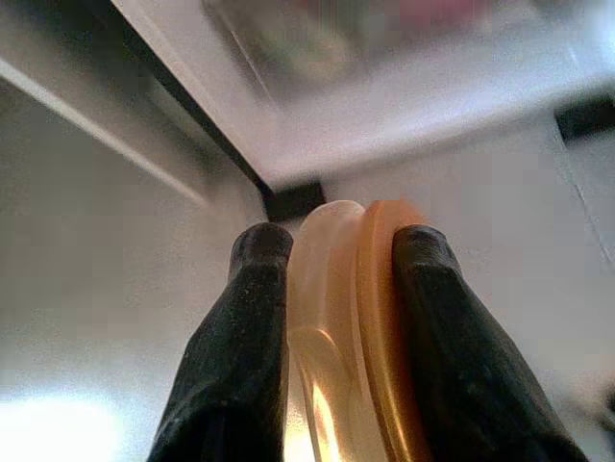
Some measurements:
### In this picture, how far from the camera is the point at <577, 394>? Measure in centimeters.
The camera is 58.3 cm from the point at <577, 394>.

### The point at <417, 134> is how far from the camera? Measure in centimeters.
Roughly 65.9 cm from the viewpoint.

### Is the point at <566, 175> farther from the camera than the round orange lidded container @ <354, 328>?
yes

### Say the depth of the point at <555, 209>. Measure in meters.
Close to 0.652 m.

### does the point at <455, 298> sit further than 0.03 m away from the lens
yes

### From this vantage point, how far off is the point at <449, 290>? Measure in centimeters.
I'd estimate 6.6 cm.

